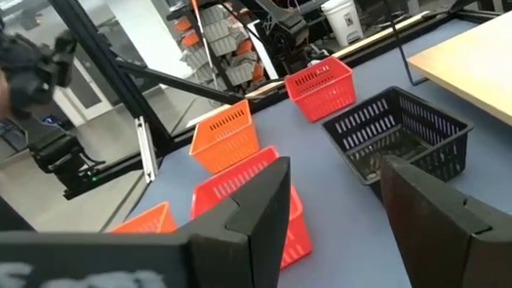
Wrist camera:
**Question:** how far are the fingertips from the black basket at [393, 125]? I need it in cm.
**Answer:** The gap is 32.9 centimetres.

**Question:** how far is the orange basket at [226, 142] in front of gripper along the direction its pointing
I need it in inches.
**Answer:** Something like 14.6 inches.

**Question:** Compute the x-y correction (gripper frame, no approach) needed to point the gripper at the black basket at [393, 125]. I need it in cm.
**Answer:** You'd move 10.7 centimetres right and 10.6 centimetres down.

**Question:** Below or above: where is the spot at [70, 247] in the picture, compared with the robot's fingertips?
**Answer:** The spot at [70, 247] appears below the robot's fingertips in the picture.

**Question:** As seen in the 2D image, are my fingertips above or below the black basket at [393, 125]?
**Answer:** The fingertips appear below the black basket at [393, 125] in the 2D image.

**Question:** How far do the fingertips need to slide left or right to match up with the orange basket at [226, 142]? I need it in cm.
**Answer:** 13.7 centimetres left, more or less.

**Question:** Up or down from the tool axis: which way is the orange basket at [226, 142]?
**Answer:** Move the gripper down.

